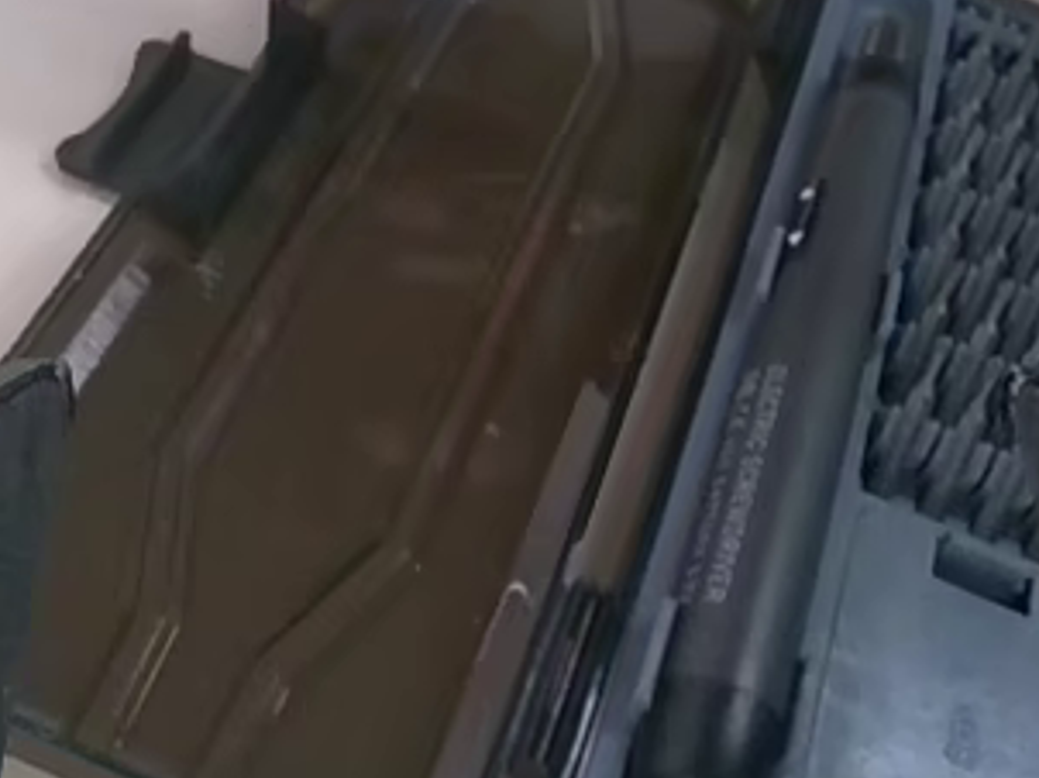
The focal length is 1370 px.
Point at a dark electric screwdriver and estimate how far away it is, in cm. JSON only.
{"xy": [710, 745], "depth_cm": 15.8}
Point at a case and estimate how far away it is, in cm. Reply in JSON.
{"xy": [404, 318], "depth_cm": 20.3}
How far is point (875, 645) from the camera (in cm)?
17.5
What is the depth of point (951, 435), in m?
0.195
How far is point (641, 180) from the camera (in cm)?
22.5
